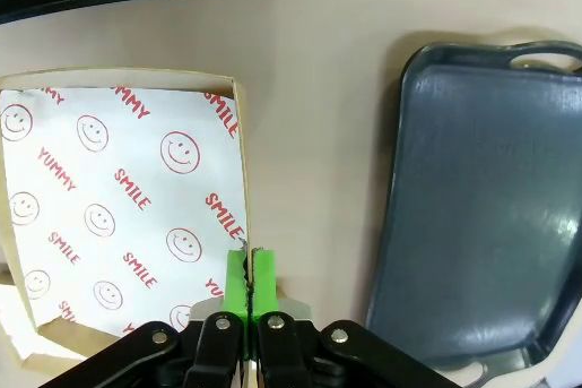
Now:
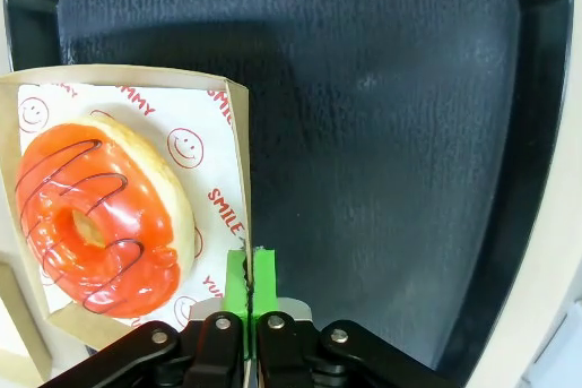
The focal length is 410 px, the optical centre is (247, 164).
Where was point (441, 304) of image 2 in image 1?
[565, 263]
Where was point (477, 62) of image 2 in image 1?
out of view
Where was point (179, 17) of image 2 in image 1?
[488, 106]
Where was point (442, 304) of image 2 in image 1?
[565, 263]
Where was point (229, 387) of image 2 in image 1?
on the gripper
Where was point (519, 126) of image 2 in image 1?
out of view
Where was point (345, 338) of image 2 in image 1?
on the gripper
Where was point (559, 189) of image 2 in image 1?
out of view
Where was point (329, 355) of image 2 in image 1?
on the gripper
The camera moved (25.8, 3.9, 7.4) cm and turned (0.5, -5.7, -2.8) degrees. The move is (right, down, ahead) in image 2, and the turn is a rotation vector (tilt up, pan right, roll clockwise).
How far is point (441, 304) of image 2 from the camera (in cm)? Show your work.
Match in image 1: (565, 263)
Lens distortion: too large to triangulate
Depth by eye ≈ 24.3 cm
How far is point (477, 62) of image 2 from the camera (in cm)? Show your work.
Match in image 1: out of view, so can't triangulate
Depth by eye ≈ 18.3 cm
